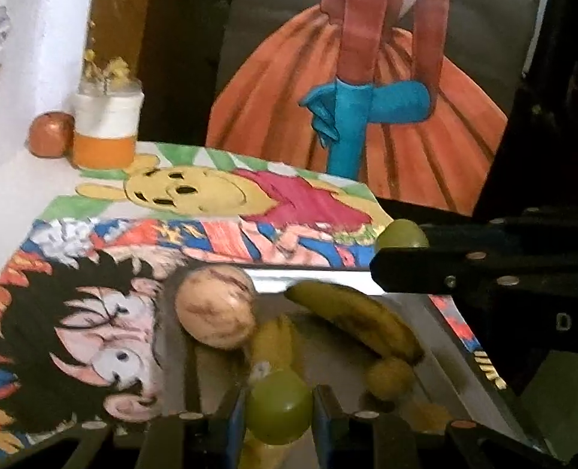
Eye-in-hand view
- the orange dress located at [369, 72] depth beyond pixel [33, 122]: 0.310 meters
